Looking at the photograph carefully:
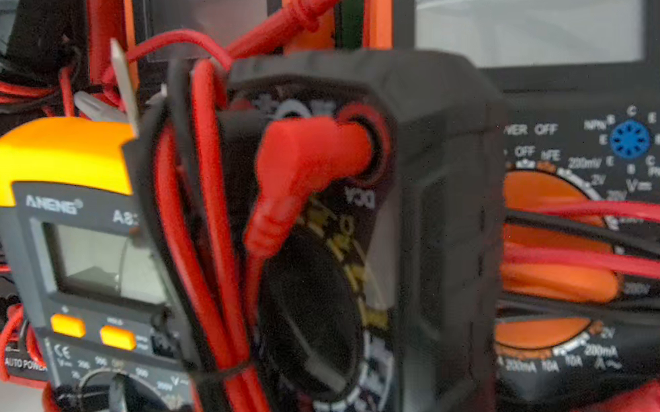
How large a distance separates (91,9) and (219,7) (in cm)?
7.1

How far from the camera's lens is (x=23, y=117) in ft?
0.599

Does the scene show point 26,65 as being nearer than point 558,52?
No

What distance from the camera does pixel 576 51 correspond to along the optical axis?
103 millimetres

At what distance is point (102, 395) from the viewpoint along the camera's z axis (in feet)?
0.493

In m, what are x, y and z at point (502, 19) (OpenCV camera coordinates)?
(0.044, -0.044, 0.108)

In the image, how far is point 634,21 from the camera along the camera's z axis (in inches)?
3.88

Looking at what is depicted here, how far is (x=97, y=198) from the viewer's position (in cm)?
12.3

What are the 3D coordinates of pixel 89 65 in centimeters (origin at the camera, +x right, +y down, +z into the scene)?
(-9.6, -5.4, 19.3)

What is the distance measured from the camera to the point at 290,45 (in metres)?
0.152

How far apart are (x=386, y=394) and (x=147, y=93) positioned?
0.145 meters

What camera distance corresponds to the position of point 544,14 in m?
0.105

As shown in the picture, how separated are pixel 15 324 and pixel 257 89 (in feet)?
0.566

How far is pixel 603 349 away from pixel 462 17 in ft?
0.278

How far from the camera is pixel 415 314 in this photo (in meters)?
0.072

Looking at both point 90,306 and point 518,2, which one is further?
point 90,306

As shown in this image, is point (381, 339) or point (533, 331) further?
point (533, 331)

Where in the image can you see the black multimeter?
(367, 254)
